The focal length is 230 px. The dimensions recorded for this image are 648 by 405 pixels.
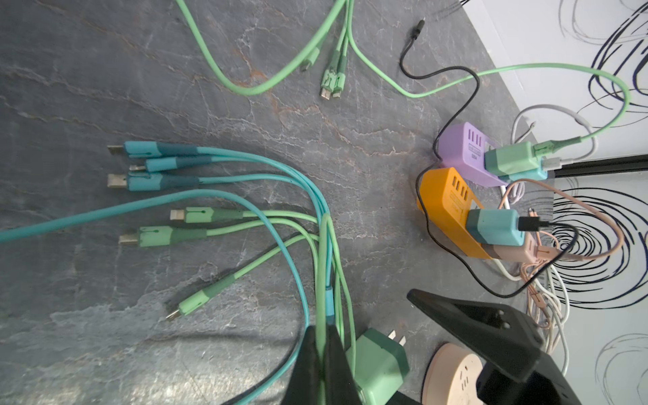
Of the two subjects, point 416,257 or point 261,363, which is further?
point 416,257

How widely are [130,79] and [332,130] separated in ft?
0.442

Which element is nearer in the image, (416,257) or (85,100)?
(85,100)

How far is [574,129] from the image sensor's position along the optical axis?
0.553m

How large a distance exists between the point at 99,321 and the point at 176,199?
2.56 inches

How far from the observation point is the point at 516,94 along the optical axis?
503 millimetres

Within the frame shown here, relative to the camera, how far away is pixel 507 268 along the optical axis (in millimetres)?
430

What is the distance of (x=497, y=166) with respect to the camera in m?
0.287

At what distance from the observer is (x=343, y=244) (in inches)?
7.92

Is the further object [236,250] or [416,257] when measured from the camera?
[416,257]

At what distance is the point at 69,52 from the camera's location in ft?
0.350

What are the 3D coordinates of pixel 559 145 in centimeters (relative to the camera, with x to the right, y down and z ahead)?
(26.1, -6.2, 24.8)

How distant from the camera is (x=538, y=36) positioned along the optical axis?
1.301ft

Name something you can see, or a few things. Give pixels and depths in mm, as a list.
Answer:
- round socket (452, 375): 255 mm

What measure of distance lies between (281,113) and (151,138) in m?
0.083

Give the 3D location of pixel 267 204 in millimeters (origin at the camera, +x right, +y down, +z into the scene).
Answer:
(-39, -1, 162)

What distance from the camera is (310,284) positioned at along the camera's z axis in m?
0.181
